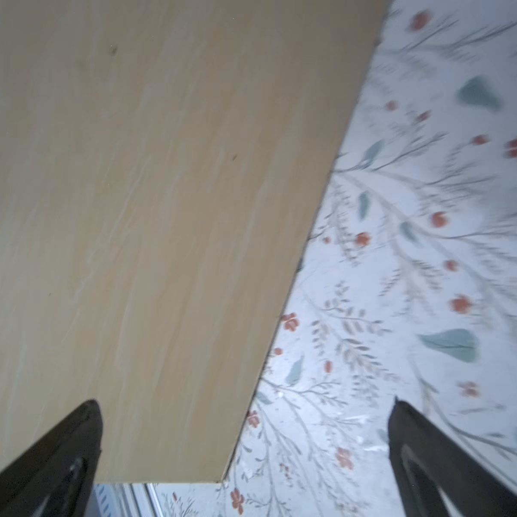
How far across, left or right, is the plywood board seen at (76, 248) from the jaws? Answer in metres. 0.118 to the left
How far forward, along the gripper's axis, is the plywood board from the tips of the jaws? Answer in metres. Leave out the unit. 0.114
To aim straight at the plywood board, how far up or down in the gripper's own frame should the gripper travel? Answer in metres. 0.003 up
